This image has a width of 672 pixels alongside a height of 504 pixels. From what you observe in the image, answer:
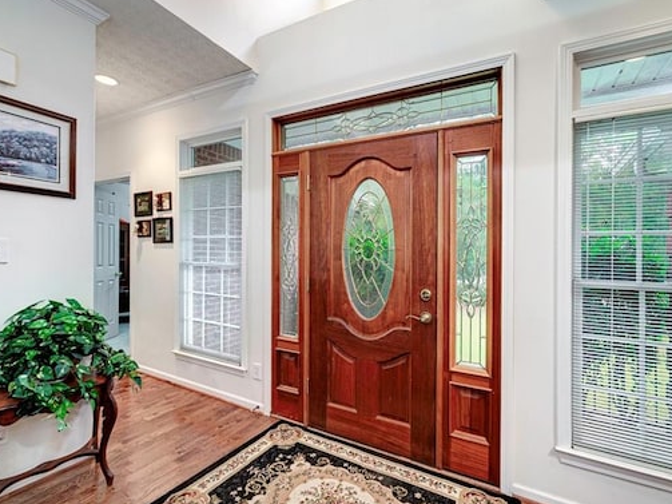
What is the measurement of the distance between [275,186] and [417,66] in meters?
1.28

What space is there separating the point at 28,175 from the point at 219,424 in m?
1.99

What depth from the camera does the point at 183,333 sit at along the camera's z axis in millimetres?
3278

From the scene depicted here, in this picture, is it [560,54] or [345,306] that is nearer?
[560,54]

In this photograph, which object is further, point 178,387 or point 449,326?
point 178,387

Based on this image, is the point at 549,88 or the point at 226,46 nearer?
the point at 549,88

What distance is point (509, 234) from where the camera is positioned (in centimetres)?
181

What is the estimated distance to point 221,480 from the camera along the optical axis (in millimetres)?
1905

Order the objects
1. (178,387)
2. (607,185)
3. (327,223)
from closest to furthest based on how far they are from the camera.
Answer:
(607,185), (327,223), (178,387)

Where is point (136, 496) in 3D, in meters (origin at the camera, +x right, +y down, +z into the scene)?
(-1.05, 1.29, 1.81)

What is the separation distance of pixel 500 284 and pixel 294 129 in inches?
72.7

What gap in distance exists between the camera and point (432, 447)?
6.63 feet

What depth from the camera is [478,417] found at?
1.91m

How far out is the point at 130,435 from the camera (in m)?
2.41

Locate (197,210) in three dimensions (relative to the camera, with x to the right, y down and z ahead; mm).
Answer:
(-1298, -389, 3239)

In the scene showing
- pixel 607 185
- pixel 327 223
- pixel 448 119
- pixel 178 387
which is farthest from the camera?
pixel 178 387

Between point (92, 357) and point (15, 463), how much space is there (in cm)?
72

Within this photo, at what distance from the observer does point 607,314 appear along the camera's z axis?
64.8 inches

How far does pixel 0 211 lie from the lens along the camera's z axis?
5.97 feet

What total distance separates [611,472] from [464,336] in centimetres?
89

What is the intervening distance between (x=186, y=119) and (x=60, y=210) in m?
1.54

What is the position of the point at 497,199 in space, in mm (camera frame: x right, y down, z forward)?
(903, -289, 1866)

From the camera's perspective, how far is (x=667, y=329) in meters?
1.53
